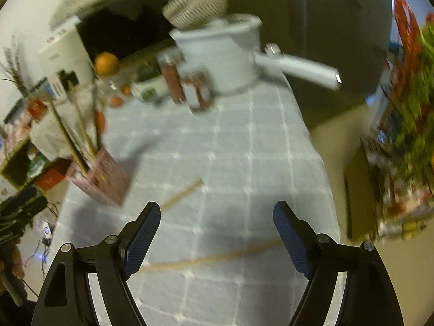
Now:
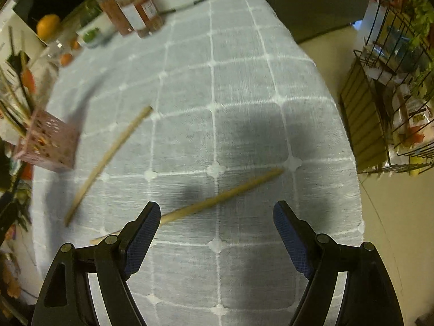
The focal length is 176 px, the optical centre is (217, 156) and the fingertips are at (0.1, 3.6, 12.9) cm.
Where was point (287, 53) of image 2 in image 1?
[304, 155]
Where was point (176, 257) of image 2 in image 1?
[207, 288]
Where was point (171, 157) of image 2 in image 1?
[215, 220]
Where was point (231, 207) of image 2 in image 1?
[254, 257]
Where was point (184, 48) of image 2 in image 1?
[229, 136]
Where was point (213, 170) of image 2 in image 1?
[244, 233]
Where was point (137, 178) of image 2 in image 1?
[186, 230]
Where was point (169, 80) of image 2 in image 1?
[217, 162]
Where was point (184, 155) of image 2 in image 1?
[225, 221]
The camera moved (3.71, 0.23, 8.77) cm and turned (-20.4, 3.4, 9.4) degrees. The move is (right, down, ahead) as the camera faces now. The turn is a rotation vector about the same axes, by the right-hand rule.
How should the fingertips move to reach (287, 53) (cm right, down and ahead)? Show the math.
Match in image 1: (304, 155)
Lens distortion: too large to triangulate
Depth by eye ~ 18.5 cm
Right of the camera ~ 9.0 cm
Down from the camera ~ -13.3 cm
From the fingertips = (right, down, depth) - fingertips = (9.0, -13.3, 18.5) - (0.1, 3.6, 12.9) = (8.9, -16.9, 5.6) cm
Between the fingers? no
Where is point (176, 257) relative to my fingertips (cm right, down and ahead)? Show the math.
Match in image 1: (207, 288)
Lens distortion: too large to triangulate
Depth by eye ~ 14.6 cm
Right of the camera ~ -4.0 cm
Down from the camera ~ 9.7 cm
From the fingertips = (right, down, depth) - fingertips = (-4.0, 9.7, 14.6) - (0.1, 3.6, 12.9) = (-4.1, 6.1, 1.7) cm
Between the fingers? no
